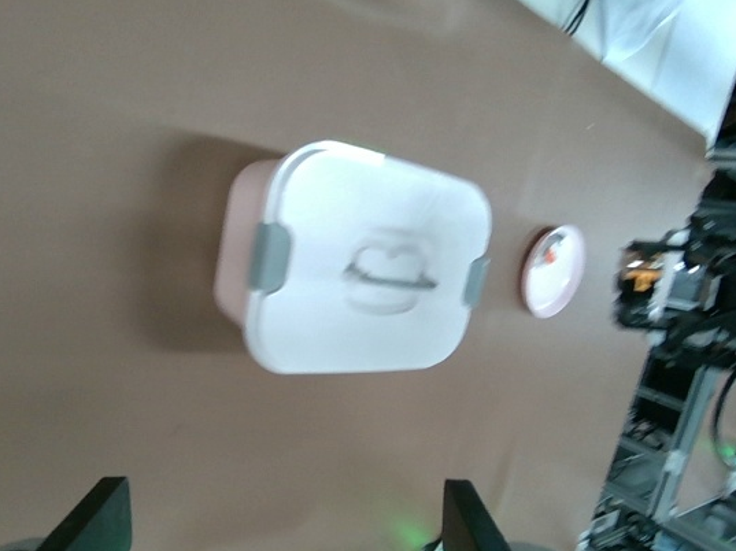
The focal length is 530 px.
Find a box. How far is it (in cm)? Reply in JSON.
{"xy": [329, 219], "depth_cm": 53.3}
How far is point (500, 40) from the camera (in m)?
0.82
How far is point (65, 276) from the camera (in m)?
0.55
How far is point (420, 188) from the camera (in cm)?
59.5
